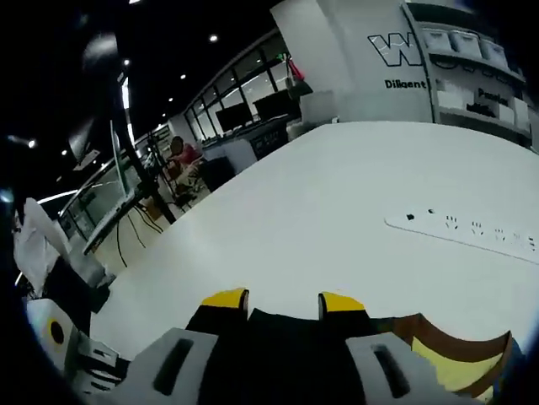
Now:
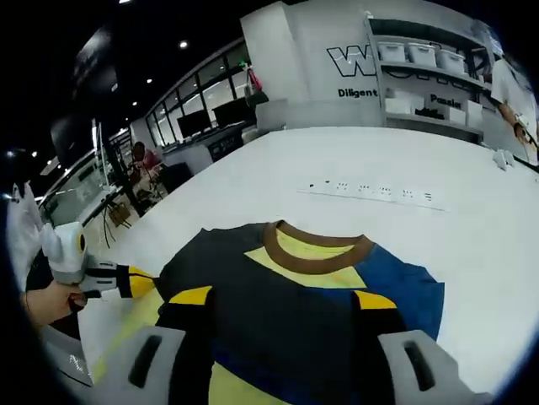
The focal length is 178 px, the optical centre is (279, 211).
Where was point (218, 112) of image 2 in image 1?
[259, 105]
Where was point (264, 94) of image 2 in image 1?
[306, 84]
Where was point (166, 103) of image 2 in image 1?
[204, 98]
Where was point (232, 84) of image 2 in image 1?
[272, 77]
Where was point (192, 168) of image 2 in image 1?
[234, 163]
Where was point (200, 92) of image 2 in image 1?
[238, 86]
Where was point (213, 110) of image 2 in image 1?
[254, 103]
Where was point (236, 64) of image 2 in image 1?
[273, 57]
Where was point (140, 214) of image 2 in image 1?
[169, 221]
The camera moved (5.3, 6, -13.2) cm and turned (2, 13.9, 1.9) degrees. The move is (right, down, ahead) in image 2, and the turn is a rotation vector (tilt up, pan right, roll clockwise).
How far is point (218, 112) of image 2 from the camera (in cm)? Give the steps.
Match in image 1: (259, 105)
Lens distortion: too large to triangulate
Depth by eye: about 318.2 cm
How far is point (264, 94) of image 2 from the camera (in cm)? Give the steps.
Match in image 1: (306, 84)
Lens distortion: too large to triangulate
Depth by eye: about 209.4 cm
